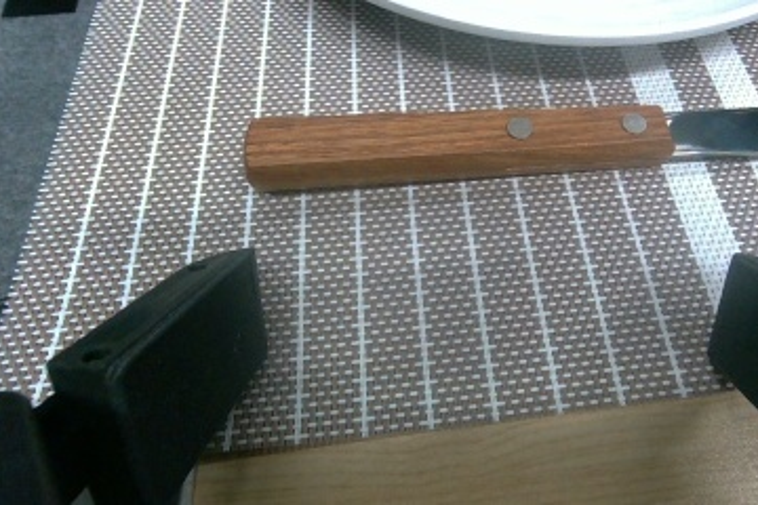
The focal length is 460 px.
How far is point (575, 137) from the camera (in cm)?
10.6
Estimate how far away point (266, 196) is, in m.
0.11
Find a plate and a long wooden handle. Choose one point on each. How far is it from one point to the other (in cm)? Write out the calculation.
Plate: pixel (537, 22), depth ≈ 11.4 cm
Long wooden handle: pixel (367, 150), depth ≈ 10.2 cm
Offset across the image ≈ 5.4 cm
Depth offset = 11.4 − 10.2 = 1.2 cm
Straight-line distance = √(offset across the image² + depth offset²) = √(5.4² + 1.2²) = 5.5 cm
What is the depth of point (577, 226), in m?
0.11
